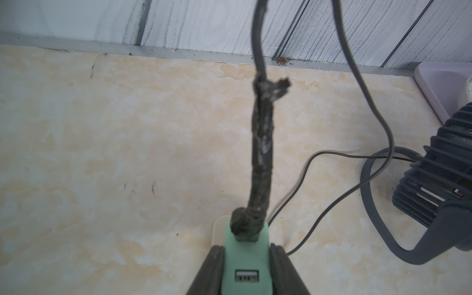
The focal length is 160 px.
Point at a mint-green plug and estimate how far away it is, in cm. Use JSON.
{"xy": [245, 255], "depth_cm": 7.1}
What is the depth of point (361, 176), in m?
0.225
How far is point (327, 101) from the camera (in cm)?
26.6
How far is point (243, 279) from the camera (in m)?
0.065
